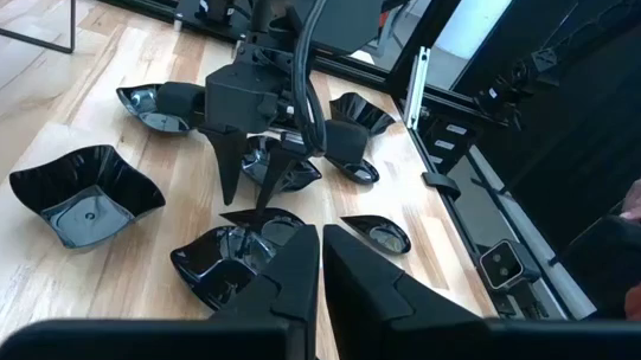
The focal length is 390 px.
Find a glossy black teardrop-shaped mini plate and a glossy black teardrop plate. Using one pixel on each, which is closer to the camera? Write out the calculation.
Glossy black teardrop-shaped mini plate: at (88, 193), depth ≈ 33.5 cm
Glossy black teardrop plate: at (353, 110), depth ≈ 59.4 cm
Depths: 33.5 < 59.4
Closer: glossy black teardrop-shaped mini plate
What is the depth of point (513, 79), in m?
0.751
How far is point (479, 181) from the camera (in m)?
2.478
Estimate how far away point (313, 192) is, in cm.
45.6
